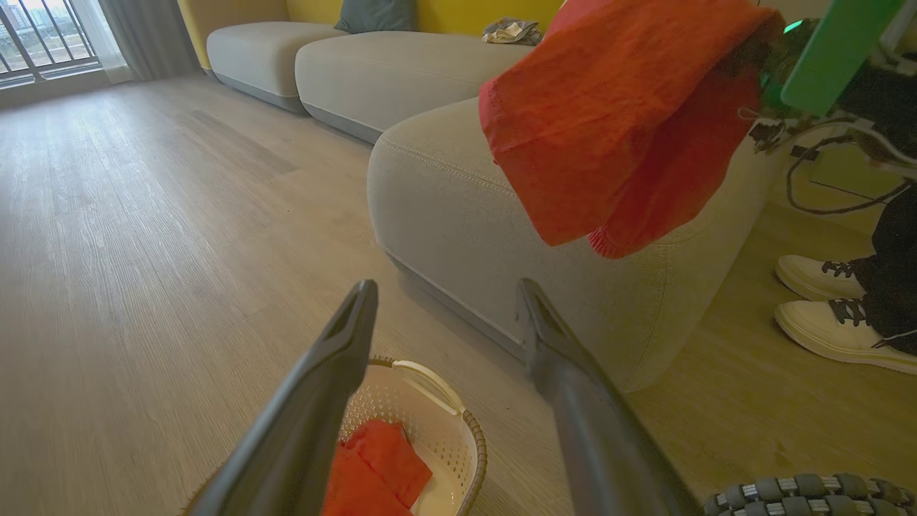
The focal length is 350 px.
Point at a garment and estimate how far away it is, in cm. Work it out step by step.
Position in the image: (616, 130)
Edge pixels: (483, 129), (748, 129)
Size in pixels = 748 − 483 = 265 px
True size ≈ 13.4 cm
Distance = focal length × true size ÷ size in pixels = 350 × 13.4 ÷ 265 = 17.7 cm
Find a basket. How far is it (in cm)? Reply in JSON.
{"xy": [402, 395], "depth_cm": 48.0}
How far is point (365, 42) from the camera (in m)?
1.374
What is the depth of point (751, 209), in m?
0.512
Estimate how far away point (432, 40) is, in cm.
131.6
